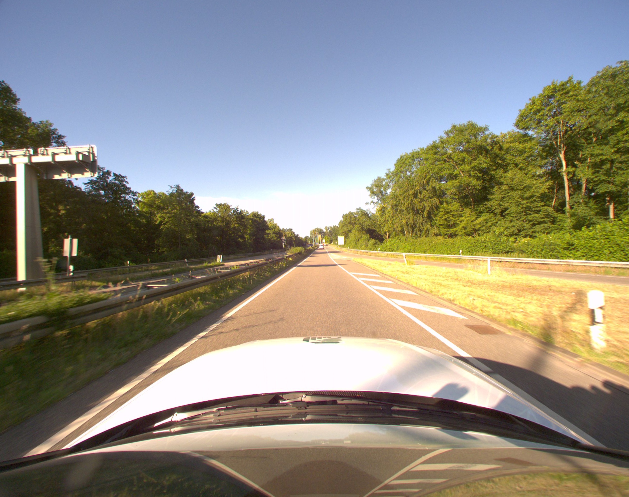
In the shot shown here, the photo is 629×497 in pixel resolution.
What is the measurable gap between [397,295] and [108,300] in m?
7.09

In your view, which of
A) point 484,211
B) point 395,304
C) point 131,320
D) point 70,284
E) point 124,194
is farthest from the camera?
point 124,194

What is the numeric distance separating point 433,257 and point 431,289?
2025cm

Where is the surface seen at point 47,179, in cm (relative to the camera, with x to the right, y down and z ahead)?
(-1276, -313, 1107)

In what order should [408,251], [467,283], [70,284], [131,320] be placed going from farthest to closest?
[408,251] → [70,284] → [467,283] → [131,320]

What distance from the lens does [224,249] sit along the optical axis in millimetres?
63842

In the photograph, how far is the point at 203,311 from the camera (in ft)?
19.2

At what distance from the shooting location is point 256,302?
264 inches

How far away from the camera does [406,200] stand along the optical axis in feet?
123

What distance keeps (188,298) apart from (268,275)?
653 cm

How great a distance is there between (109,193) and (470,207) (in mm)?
65973

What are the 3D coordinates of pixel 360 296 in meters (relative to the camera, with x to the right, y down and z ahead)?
(1.30, 1.51, 7.26)

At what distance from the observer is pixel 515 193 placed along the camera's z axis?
105 feet

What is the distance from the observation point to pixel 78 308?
364 centimetres

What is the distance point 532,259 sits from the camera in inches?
699

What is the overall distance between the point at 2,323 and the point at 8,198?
36996 mm

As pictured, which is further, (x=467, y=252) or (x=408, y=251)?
(x=408, y=251)

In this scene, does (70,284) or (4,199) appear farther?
(4,199)

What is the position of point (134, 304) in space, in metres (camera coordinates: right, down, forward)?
(-3.56, 1.09, 4.56)

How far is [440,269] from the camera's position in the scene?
16384 millimetres

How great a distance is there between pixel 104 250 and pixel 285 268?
2335 centimetres

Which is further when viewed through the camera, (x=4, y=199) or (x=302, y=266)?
(x=4, y=199)

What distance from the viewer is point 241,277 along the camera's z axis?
9.64 meters
